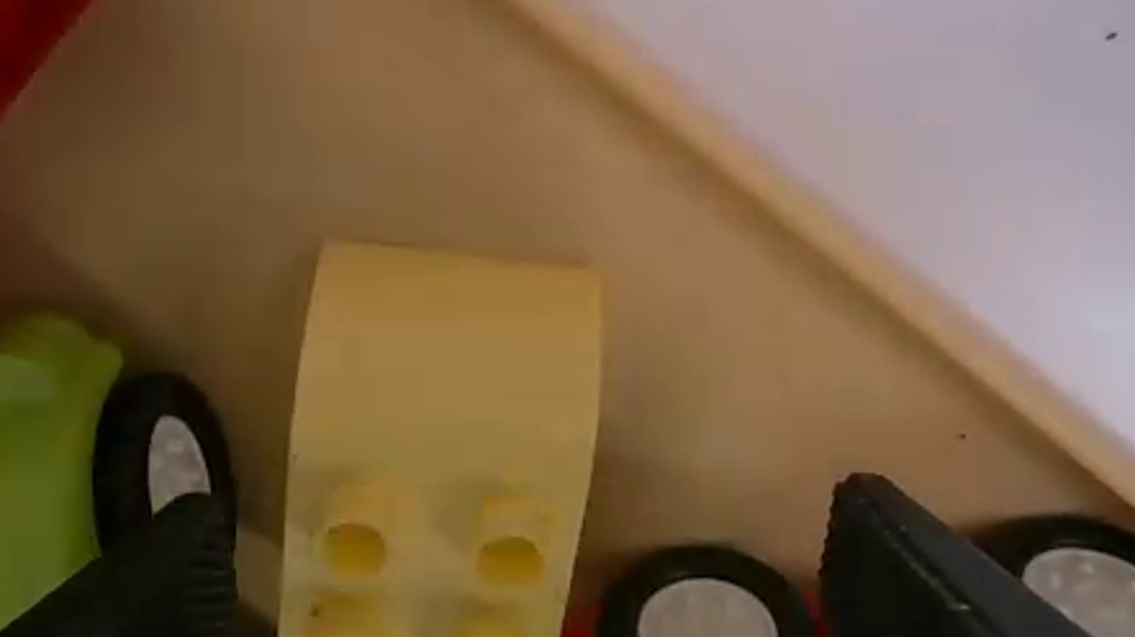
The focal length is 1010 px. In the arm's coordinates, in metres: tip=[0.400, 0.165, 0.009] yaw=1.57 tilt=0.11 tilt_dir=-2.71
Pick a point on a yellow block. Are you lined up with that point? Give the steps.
Yellow block: pixel (448, 414)
Where the gripper would land: (535, 457)
Error right in the picture ≈ -0.009 m
Error up in the picture ≈ 0.006 m
Picture right, in the arm's axes = (cos(yaw), sin(yaw)) = (cos(1.57), sin(1.57)) = (0.001, 1.000)
Picture up, in the arm's axes = (-sin(yaw), cos(yaw)) = (-1.000, 0.001)
Move = error right × picture right + error up × picture up = -0.009 × (0.001, 1.000) + 0.006 × (-1.000, 0.001) = (-0.006, -0.009) m
Target = tip + move = (0.400, 0.165) + (-0.006, -0.009) = (0.394, 0.156) m
Length of the move = √((-0.006)² + (-0.009)²) = 0.011 m
Lined up (within 0.02 m)? 0.011 < 0.02, so yes
